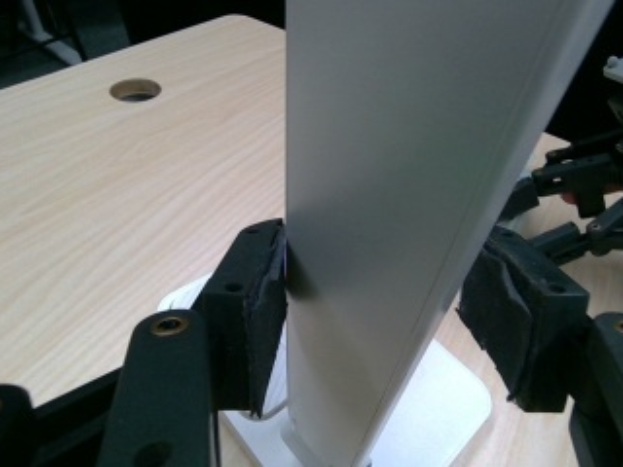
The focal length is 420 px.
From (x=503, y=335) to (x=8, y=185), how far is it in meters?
0.37

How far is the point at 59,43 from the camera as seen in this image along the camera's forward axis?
1.61m

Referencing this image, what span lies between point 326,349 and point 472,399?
16.8cm

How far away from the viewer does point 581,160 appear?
28.2 centimetres

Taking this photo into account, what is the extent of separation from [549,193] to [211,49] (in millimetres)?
426

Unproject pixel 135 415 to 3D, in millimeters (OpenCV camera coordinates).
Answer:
(-21, 22, 52)

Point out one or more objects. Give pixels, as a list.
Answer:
- post [396,195]

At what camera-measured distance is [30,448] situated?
0.06 meters

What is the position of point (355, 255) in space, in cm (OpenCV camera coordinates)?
(0.9, 0.4, 8.2)

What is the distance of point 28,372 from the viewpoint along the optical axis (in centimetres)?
23.7

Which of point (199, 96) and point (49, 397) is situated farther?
point (199, 96)

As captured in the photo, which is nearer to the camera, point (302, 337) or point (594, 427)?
point (594, 427)

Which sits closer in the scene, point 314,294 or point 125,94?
point 314,294

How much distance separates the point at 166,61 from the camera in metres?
0.50

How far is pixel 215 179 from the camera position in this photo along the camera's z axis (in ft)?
1.18

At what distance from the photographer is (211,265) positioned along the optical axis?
0.970 feet

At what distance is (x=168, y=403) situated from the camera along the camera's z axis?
5.4cm

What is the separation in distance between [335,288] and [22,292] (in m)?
0.26
